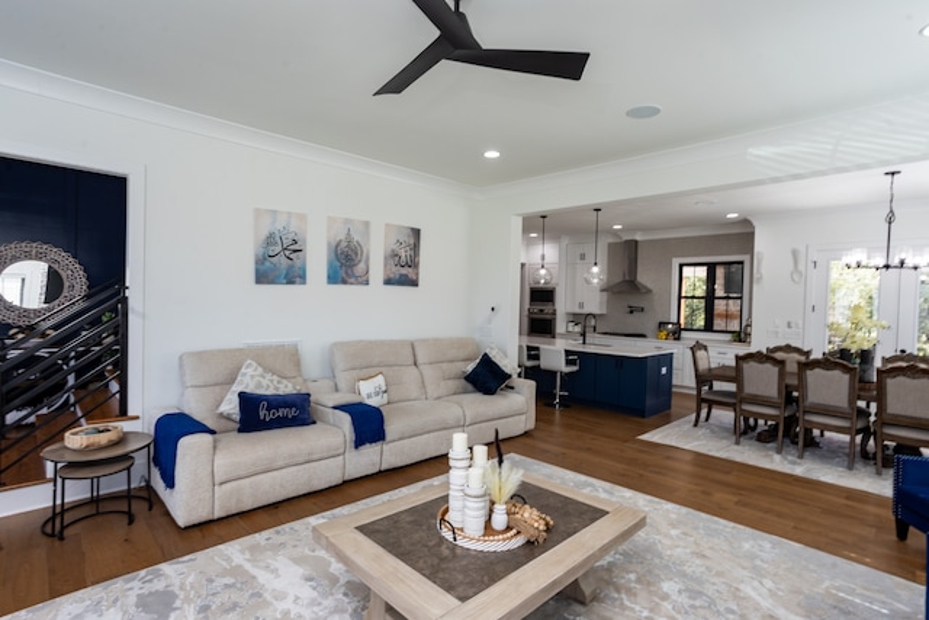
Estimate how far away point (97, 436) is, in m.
2.869
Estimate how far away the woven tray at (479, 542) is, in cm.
202.7
